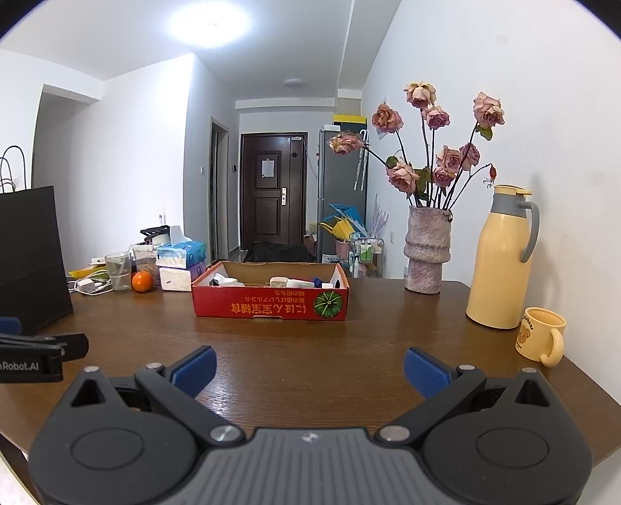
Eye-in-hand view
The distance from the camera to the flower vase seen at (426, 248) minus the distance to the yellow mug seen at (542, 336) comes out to 0.35 m.
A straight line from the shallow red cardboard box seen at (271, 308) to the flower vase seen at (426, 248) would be 0.45 m long.
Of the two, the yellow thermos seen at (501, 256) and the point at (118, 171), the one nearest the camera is the yellow thermos seen at (501, 256).
